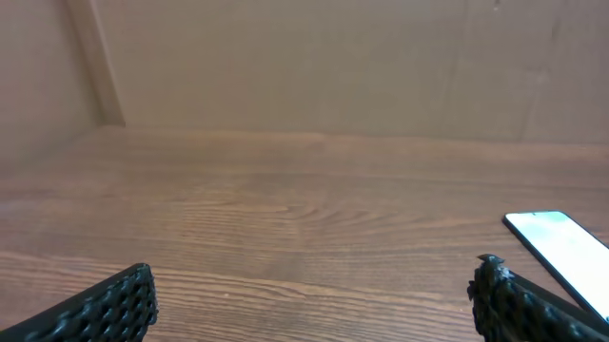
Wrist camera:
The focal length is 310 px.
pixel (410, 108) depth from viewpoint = 57.7 cm
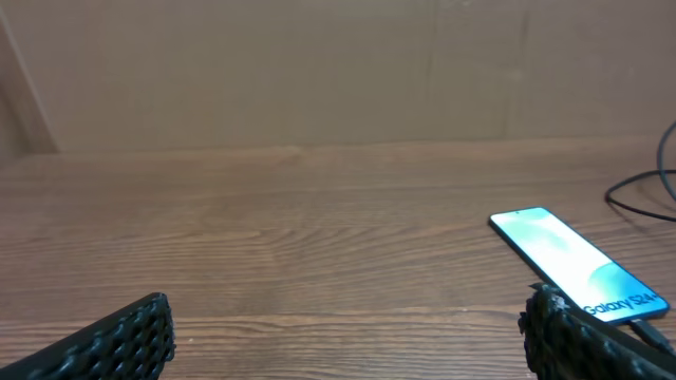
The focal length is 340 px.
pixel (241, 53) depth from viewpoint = 54.4 cm
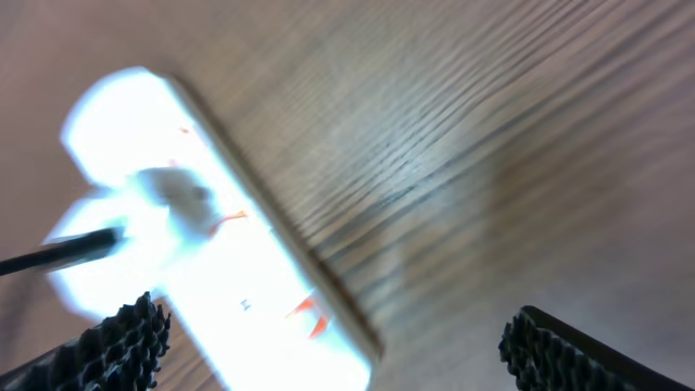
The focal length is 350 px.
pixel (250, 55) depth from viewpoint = 18.3 cm
